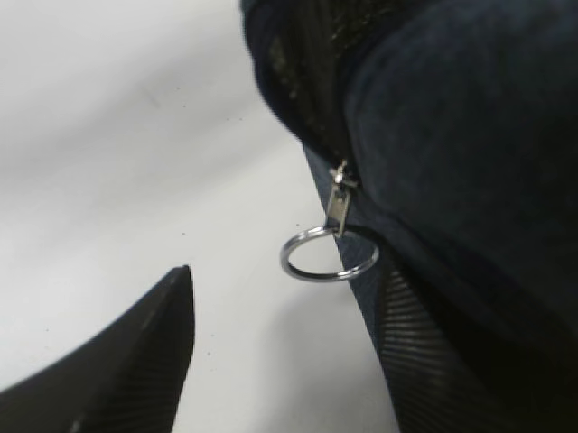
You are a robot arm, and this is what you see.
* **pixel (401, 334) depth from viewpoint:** 10.2 cm.
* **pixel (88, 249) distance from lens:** 24.2 cm.
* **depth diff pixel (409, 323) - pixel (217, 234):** -13.0 cm.
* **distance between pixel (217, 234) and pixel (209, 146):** 6.5 cm.
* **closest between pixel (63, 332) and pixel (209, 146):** Pixel (63, 332).
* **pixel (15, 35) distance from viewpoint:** 41.1 cm.
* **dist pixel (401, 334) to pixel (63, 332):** 17.8 cm.
